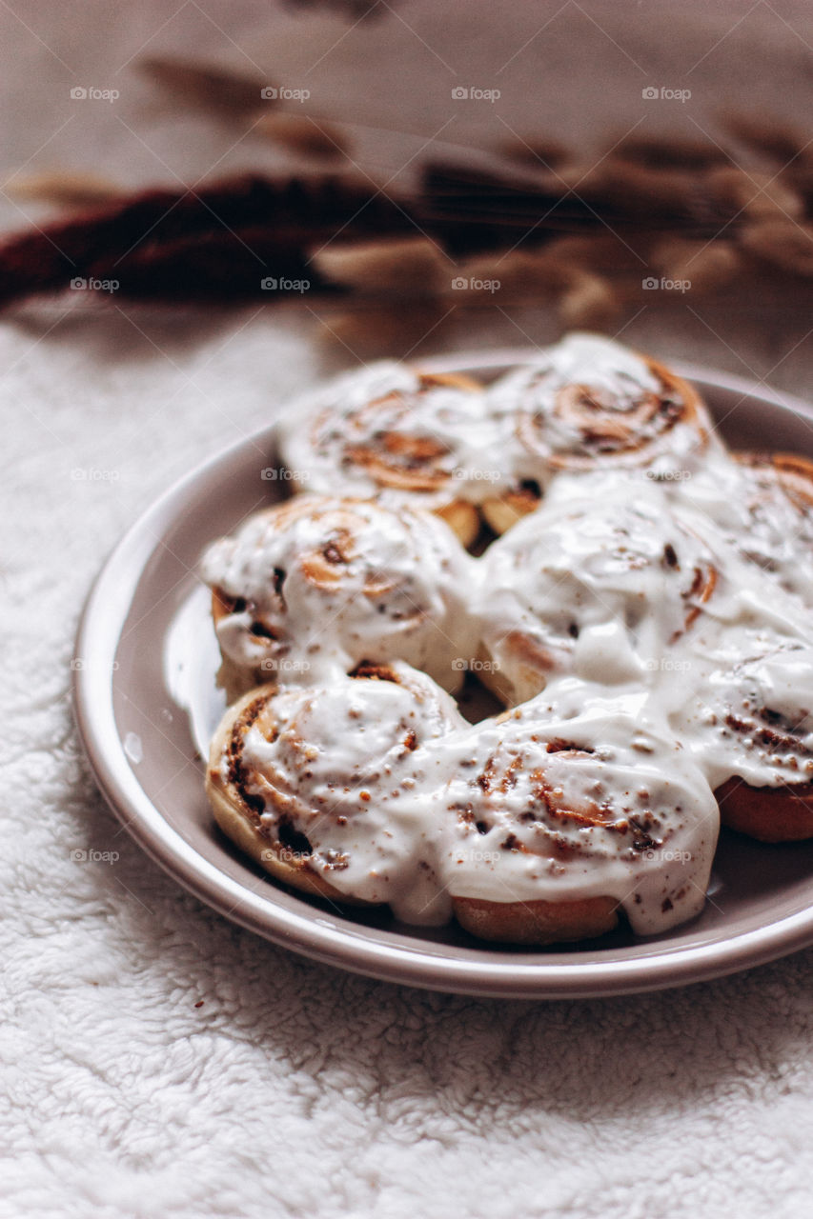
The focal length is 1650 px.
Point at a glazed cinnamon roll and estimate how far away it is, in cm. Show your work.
Pixel: (577, 823)
Edge pixels: (455, 835), (716, 809)
Span in the image = √((716 − 455)² + (835 − 809)²) = 262 px
Actual span ≈ 7.3 cm
Depth = focal length × actual span / span in the image = 1650 × 7.3 / 262 = 46.0 cm
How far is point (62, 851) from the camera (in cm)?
50.7
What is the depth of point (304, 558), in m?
0.52
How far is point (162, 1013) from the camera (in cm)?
46.7
